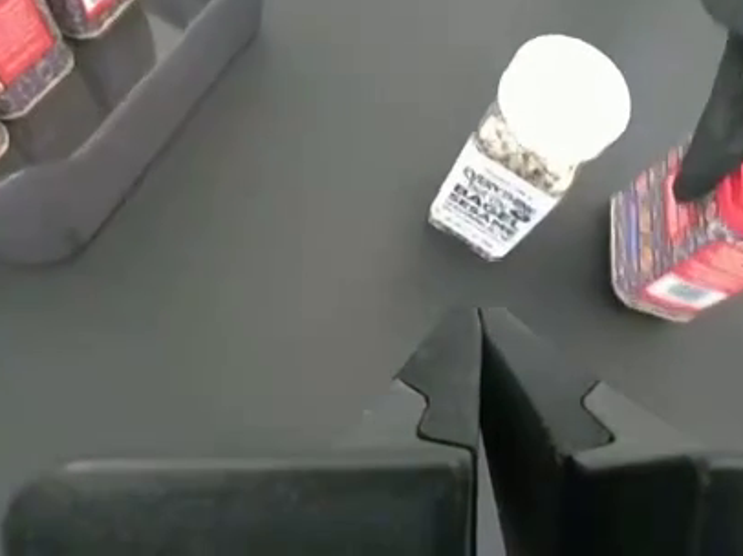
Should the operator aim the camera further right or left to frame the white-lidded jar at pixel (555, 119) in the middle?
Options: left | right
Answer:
right
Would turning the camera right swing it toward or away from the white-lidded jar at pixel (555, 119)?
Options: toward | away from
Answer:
toward
